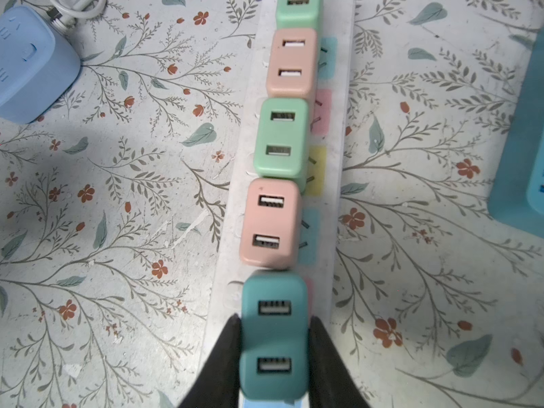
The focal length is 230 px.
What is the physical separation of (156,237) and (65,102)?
182mm

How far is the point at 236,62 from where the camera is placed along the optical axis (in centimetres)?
21.9

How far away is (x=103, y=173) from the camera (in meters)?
0.22

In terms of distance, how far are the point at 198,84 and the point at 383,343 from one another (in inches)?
10.07

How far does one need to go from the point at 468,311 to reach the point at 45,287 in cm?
33.8

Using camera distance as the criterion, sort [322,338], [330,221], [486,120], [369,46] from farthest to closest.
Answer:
[369,46] → [486,120] → [330,221] → [322,338]

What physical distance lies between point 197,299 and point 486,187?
0.23 m

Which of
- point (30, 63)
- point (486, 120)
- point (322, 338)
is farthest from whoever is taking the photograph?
point (30, 63)

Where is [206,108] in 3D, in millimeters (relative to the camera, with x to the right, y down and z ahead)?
(-62, -84, 215)

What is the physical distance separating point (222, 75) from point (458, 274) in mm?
246

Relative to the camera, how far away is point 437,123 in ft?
0.58

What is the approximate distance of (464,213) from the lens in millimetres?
163

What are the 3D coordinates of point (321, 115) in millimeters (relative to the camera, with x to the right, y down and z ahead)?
(36, -60, 163)

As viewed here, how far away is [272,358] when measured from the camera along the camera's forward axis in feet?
0.28

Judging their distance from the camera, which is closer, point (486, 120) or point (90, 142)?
point (486, 120)

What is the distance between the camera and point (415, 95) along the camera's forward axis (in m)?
0.18

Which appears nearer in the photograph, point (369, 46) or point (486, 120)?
point (486, 120)

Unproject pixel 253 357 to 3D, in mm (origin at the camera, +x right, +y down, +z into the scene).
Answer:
(-6, 51, 83)

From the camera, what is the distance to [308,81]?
0.389 feet

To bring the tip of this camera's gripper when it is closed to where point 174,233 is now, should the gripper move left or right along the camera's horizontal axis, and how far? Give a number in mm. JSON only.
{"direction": "left", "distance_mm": 83}

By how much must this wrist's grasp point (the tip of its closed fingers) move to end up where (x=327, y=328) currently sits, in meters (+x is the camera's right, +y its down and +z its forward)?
(0.033, 0.022, 0.044)

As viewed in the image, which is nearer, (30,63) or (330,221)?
(330,221)

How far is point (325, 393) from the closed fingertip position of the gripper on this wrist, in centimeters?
3.3

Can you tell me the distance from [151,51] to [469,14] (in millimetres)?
299

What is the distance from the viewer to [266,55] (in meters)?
0.18

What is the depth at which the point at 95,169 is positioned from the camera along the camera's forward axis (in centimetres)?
22.3

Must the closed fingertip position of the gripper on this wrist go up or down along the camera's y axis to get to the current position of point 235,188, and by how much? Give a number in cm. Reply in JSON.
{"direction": "up", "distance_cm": 5.9}
